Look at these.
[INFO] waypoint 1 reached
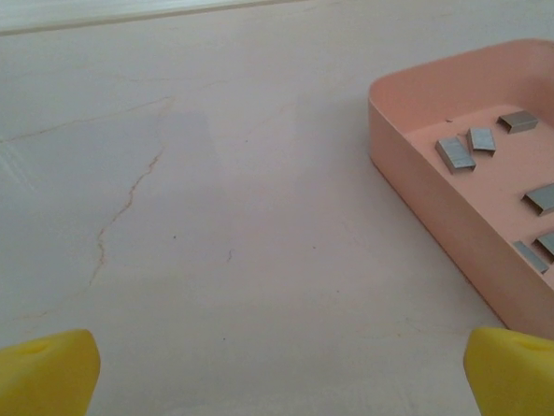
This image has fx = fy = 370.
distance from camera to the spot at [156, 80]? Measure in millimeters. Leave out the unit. 304
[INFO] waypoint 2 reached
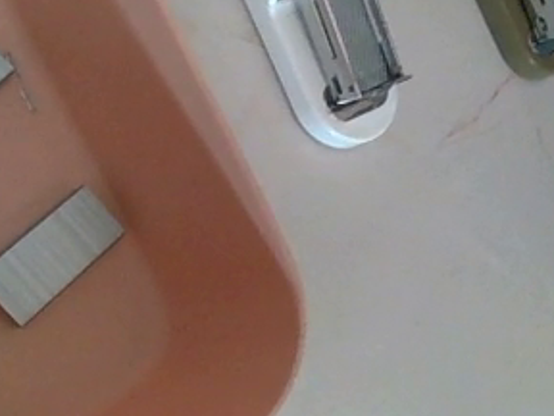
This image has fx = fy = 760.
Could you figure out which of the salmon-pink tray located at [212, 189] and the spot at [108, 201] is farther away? spot at [108, 201]
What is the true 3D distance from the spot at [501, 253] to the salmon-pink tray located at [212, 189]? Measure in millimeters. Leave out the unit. 109
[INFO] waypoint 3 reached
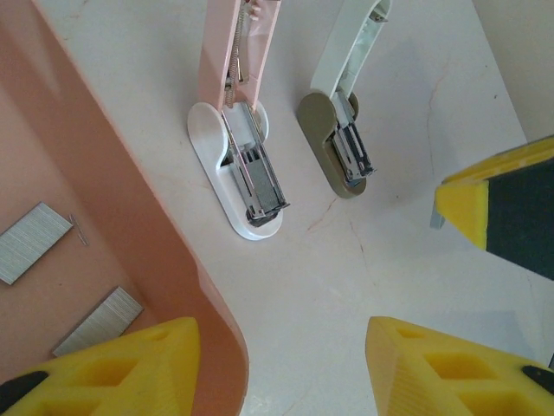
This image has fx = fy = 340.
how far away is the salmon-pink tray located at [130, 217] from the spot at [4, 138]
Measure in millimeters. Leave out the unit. 52
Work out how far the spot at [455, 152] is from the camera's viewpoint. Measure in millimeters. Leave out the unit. 331
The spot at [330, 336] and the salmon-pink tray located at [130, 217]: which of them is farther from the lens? spot at [330, 336]
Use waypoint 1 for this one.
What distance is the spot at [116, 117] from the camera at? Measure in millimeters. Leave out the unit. 273
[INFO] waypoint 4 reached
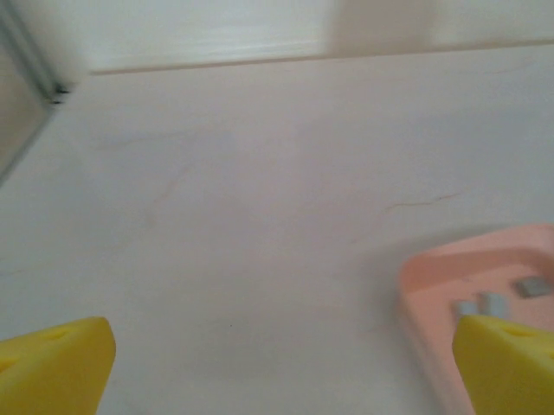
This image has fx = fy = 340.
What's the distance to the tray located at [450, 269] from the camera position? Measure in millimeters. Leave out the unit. 245
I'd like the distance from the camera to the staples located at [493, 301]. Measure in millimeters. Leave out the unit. 235
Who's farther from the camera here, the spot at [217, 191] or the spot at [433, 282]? spot at [217, 191]
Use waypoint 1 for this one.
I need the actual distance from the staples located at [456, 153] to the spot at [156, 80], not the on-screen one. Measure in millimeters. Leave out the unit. 235
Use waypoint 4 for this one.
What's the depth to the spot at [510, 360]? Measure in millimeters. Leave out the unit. 72
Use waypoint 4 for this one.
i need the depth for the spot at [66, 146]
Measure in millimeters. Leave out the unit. 410
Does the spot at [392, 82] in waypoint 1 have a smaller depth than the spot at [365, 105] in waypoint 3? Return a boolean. True
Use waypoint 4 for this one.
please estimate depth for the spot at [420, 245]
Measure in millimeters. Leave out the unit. 276
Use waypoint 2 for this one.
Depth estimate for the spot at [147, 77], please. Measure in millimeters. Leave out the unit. 127
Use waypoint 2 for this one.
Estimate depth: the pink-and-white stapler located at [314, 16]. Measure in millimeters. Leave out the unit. 169
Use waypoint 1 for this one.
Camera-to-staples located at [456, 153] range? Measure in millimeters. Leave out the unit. 213
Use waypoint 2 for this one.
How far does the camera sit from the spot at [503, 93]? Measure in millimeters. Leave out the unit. 216
